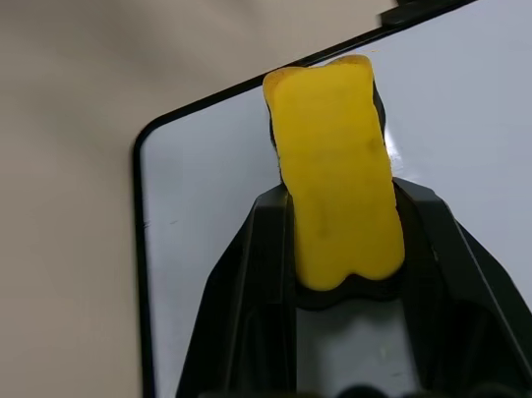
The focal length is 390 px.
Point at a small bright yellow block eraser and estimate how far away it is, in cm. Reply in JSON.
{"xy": [335, 171], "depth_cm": 8.9}
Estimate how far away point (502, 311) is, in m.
0.061
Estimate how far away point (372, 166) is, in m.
0.089
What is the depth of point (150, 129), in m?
0.130
